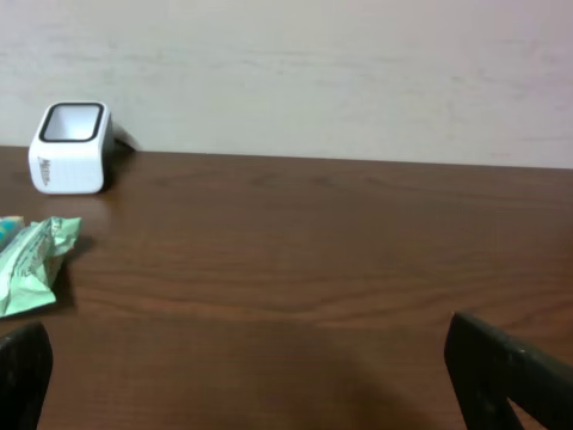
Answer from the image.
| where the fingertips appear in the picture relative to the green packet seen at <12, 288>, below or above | below |
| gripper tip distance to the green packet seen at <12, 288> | 27.0 cm |
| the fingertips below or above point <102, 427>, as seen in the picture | above |
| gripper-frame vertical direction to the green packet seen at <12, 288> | down |
